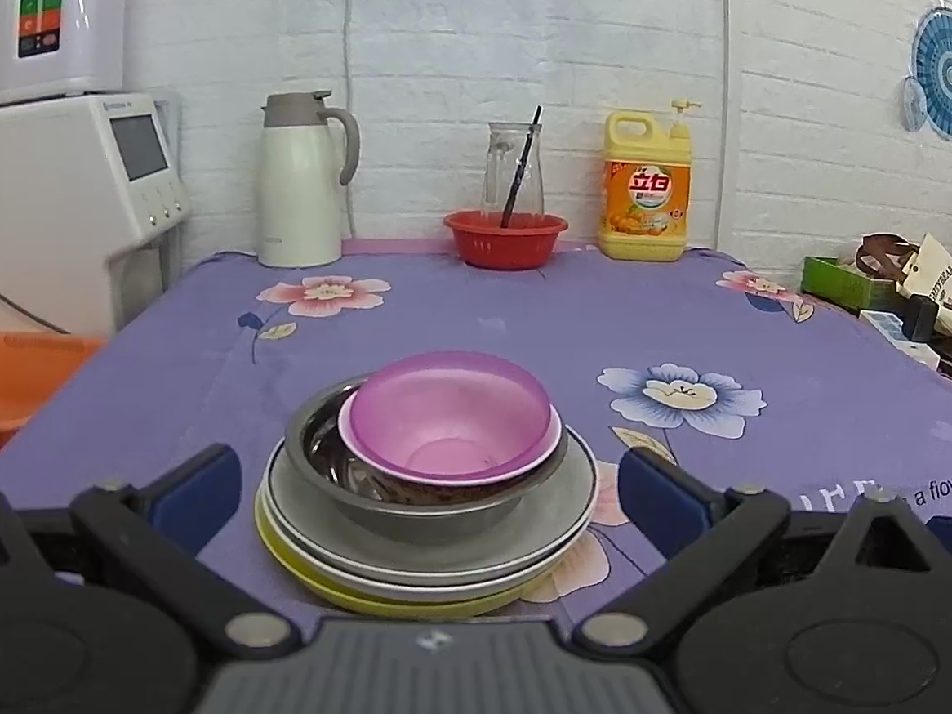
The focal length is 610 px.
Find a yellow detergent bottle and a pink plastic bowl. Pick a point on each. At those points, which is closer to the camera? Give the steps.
Yellow detergent bottle: at (646, 199), depth ≈ 90.5 cm
Pink plastic bowl: at (450, 416), depth ≈ 33.3 cm
Depths: 33.3 < 90.5
Answer: pink plastic bowl
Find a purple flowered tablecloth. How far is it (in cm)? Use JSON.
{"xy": [584, 326], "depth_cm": 63.9}
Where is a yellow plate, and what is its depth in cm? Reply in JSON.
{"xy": [335, 592], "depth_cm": 24.9}
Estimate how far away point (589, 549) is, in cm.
30.1
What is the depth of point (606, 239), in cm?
93.9
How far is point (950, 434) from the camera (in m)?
0.37
